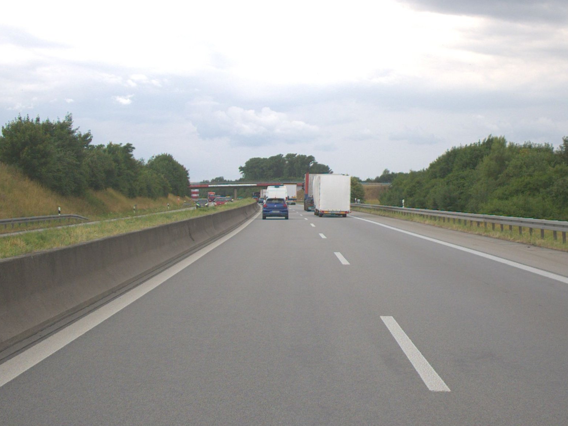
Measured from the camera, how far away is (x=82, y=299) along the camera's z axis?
53.6ft

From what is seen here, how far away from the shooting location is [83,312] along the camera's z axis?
52.9ft

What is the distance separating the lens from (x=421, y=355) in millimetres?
11972

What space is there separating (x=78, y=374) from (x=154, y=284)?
404 inches

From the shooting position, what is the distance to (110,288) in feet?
60.3

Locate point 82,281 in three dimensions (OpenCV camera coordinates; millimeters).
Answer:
(-2710, 914, 16989)

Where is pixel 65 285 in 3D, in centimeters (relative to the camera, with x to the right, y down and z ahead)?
(-277, 91, 1602)

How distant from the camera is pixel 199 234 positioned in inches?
1421

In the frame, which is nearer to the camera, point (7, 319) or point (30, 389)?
point (30, 389)

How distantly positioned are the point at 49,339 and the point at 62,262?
270cm

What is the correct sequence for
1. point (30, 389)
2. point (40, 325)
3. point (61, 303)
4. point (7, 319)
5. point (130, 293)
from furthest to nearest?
point (130, 293) → point (61, 303) → point (40, 325) → point (7, 319) → point (30, 389)

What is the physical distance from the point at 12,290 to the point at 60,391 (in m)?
3.57

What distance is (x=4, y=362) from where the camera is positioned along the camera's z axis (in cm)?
1148

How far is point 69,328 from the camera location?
14.3m

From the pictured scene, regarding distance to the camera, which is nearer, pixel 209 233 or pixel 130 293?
pixel 130 293

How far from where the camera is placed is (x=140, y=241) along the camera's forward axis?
2355cm

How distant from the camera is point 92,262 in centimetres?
1799

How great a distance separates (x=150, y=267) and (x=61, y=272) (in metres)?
7.61

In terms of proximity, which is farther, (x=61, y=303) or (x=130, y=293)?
(x=130, y=293)

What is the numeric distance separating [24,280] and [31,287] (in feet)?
0.84

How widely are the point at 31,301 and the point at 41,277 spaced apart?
2.38 feet

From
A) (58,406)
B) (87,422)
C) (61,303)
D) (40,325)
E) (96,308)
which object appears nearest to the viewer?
(87,422)

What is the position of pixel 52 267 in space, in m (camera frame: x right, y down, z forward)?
(-2.79, 0.66, 15.20)
